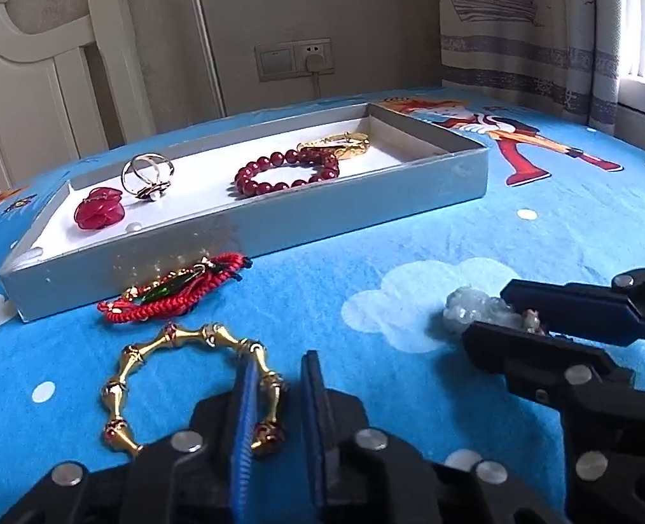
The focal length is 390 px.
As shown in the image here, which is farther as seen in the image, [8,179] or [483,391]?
[8,179]

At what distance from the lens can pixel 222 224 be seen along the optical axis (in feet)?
0.606

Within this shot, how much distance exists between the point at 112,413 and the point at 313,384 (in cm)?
7.9

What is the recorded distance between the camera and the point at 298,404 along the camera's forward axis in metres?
0.124

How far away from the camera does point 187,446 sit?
71 millimetres

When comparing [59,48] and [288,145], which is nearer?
[288,145]

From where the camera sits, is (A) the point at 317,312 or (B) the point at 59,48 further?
(B) the point at 59,48

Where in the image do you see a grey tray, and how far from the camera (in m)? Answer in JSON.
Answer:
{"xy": [345, 215], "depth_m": 0.207}

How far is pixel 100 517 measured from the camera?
0.056 metres

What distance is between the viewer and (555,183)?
0.822ft

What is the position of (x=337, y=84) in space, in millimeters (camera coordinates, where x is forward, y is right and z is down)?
(866, 43, -419)

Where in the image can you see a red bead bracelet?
(285, 169)

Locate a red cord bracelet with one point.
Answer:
(173, 290)

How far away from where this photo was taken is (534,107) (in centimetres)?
57.6

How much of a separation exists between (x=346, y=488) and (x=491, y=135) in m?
0.377

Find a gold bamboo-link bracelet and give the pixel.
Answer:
(178,339)

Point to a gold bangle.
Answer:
[335,145]

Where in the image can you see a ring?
(149,172)

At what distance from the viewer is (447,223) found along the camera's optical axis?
21.4cm

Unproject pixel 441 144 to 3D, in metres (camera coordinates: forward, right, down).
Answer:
(0.270, 0.088, -0.086)

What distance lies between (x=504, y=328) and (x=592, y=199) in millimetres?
183

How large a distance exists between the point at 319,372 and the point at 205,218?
10.6 cm

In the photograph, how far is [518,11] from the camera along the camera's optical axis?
510 millimetres
